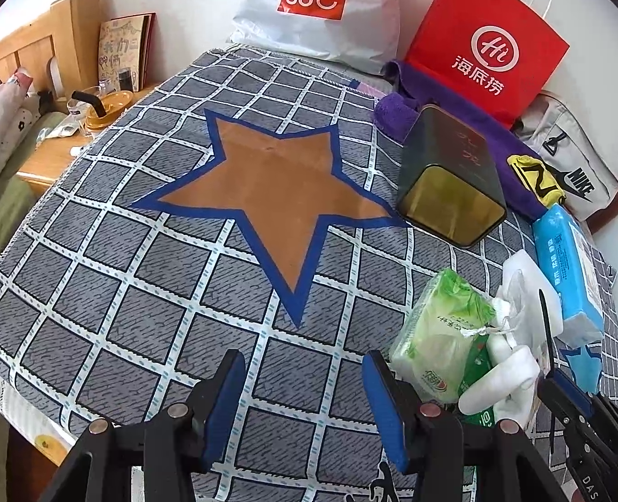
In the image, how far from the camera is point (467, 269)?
211mm

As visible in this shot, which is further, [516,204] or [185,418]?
[516,204]

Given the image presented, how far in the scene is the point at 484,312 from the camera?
0.159 metres

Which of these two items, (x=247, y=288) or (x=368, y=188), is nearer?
(x=247, y=288)

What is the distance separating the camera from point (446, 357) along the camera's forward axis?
13.7 centimetres

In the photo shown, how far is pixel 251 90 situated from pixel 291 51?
144mm

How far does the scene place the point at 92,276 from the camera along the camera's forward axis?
129 mm

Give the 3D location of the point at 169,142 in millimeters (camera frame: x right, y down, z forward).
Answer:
(-111, -91, 196)

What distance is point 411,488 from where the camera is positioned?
0.114m

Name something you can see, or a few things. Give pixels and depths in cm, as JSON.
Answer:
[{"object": "green packet", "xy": [440, 333], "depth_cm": 14.4}]

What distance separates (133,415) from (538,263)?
41.4 centimetres

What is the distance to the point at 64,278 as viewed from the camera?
122 millimetres

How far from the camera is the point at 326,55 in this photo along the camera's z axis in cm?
34.0

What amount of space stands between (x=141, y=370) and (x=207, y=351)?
3.8 centimetres

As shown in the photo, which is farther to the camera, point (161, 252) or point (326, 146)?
point (326, 146)

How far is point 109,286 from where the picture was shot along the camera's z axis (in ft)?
0.427

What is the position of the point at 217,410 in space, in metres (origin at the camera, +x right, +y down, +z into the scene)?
(-0.026, 0.045, 0.068)

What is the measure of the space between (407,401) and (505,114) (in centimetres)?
53.2
